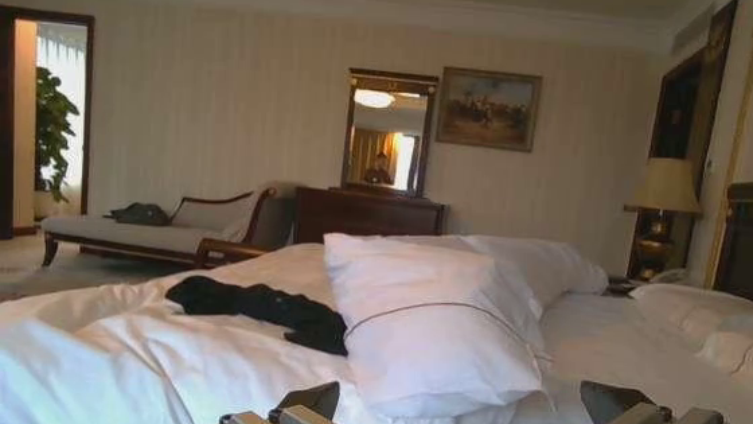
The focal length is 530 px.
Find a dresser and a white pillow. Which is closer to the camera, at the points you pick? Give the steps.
Dresser: pixel (324, 210), depth ≈ 397.7 cm
White pillow: pixel (444, 337), depth ≈ 83.1 cm
Depths: 83.1 < 397.7
Closer: white pillow
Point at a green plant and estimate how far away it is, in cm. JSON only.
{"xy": [55, 108], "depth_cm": 521.0}
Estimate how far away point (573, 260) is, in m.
2.019
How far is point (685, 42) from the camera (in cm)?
364.4
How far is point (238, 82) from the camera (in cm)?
434.5
